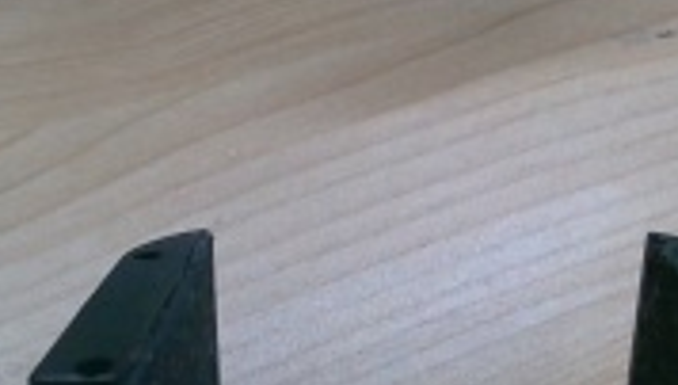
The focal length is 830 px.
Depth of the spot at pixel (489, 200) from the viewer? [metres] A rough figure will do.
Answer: Maybe 0.17 m.
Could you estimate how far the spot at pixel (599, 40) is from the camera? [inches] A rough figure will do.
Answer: 8 in, roughly.
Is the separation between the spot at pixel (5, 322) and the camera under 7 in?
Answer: Yes.
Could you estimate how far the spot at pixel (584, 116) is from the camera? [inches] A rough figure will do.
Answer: 8 in from the camera.
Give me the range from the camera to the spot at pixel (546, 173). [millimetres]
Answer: About 181 mm from the camera.
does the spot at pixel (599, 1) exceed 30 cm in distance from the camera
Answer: No.
